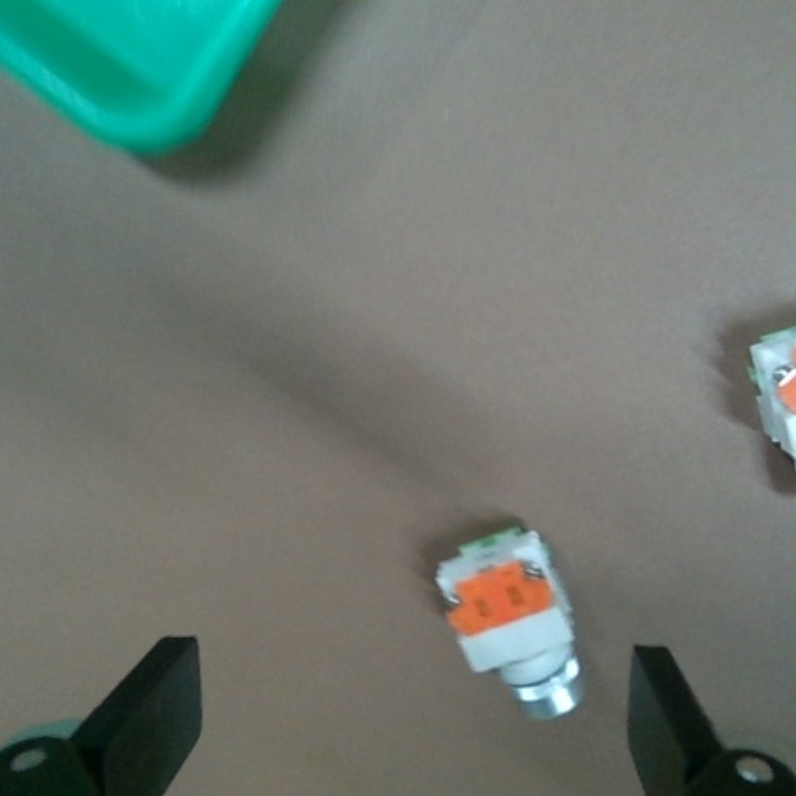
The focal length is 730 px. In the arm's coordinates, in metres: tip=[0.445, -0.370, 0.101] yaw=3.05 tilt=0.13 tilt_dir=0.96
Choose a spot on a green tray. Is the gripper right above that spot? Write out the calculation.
Green tray: pixel (131, 40)
Going straight down, the gripper lands at: (453, 523)
Offset right in the image ≈ -0.101 m
Offset up in the image ≈ 0.165 m
Image right, in the arm's axes = (cos(yaw), sin(yaw)) = (cos(3.05), sin(3.05)) = (-0.996, 0.091)
Image up, in the arm's axes = (-sin(yaw), cos(yaw)) = (-0.091, -0.996)
Move = offset right × image right + offset up × image up = -0.101 × (-0.996, 0.091) + 0.165 × (-0.091, -0.996) = (0.086, -0.174) m
Goal = tip + move = (0.445, -0.370) + (0.086, -0.174) = (0.531, -0.544) m
Distance to move = √(0.086² + (-0.174)²) = 0.194 m
Lined up (within 0.02 m)? 0.194 ≥ 0.02, so no
